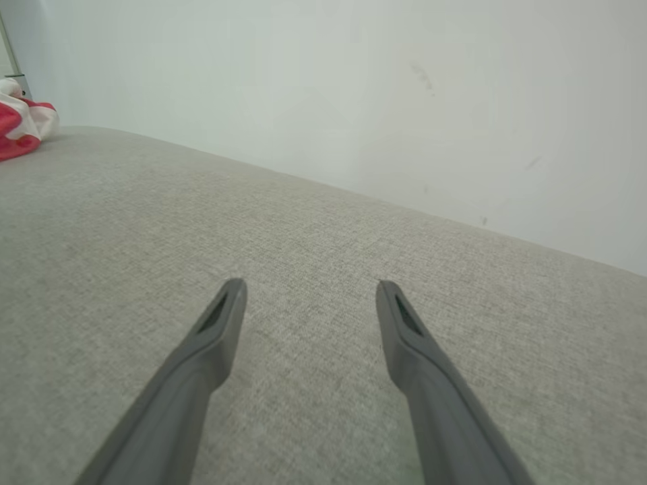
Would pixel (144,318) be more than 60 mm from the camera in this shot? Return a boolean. True
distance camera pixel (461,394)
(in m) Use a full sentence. The distance between the lens and pixel (461,394) is 0.069 m.
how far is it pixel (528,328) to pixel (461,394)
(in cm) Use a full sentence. The Euclidean distance from pixel (528,328) to pixel (461,394) measures 12.1 cm.
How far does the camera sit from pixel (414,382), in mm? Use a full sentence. From the viewpoint of this photo, pixel (414,382) is 77 mm away.
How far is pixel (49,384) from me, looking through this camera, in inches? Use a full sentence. Seen from the camera, pixel (49,384) lies at a depth of 4.6 in.
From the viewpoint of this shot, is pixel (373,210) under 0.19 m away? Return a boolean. False
